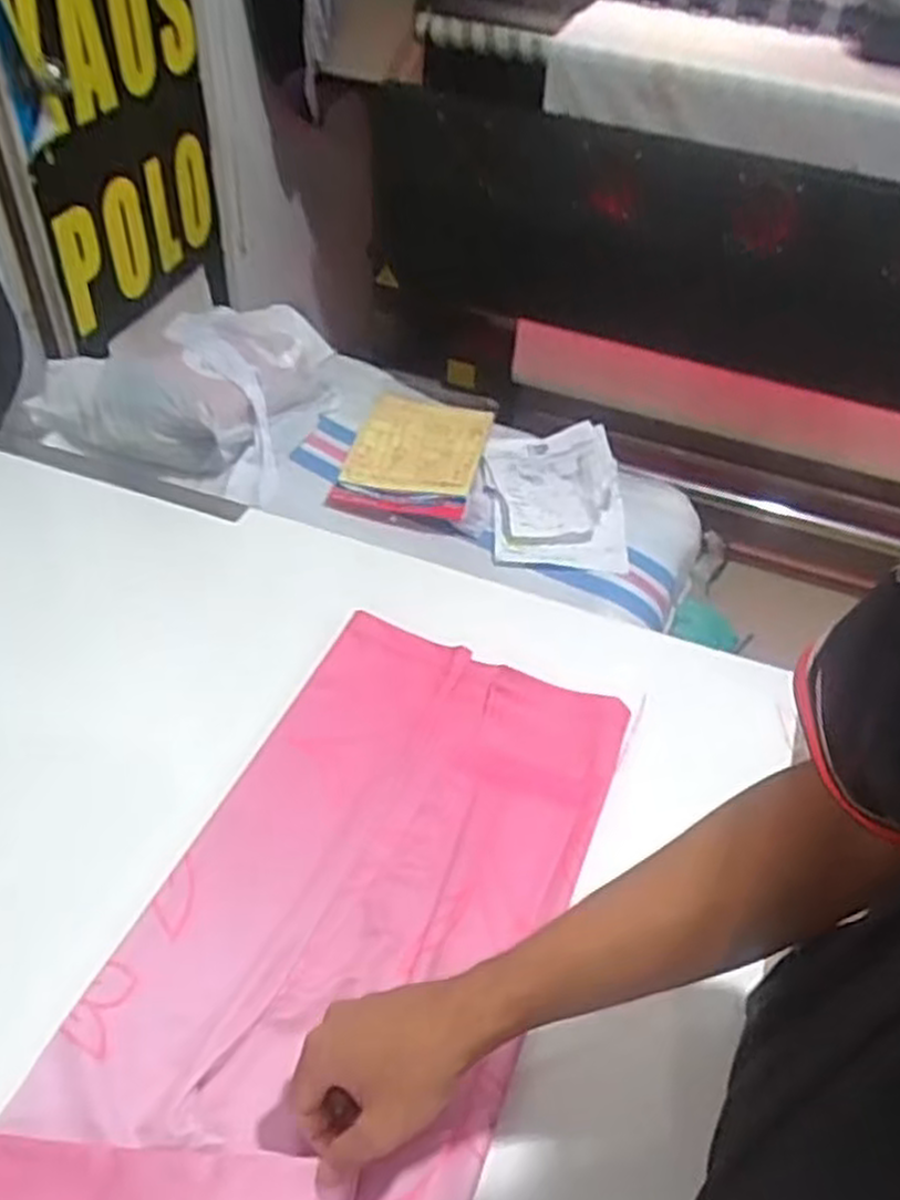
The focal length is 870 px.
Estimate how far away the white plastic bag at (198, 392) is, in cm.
109.5
